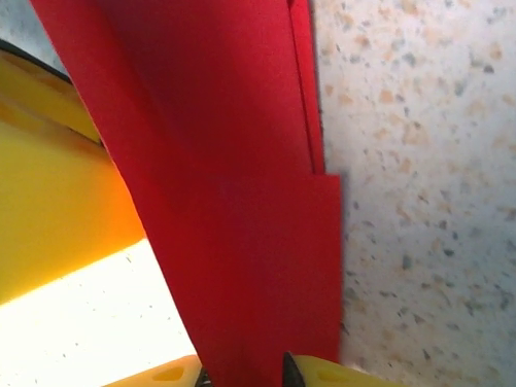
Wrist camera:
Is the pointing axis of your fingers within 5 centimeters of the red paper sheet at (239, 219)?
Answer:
yes
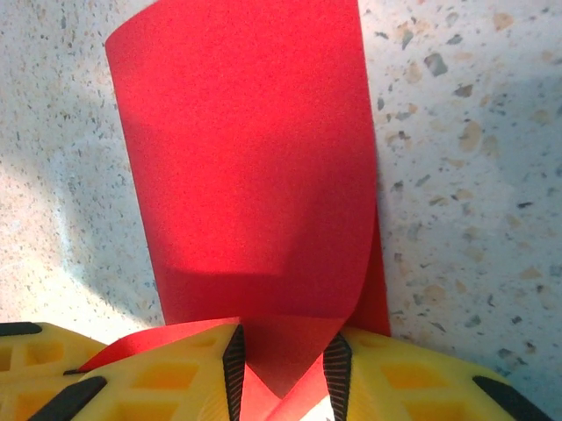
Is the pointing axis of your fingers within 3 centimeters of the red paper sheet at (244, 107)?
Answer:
no
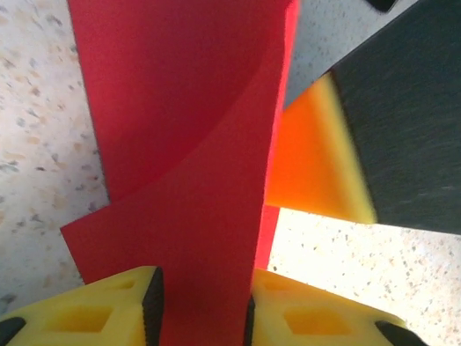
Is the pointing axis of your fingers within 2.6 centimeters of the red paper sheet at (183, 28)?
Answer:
no
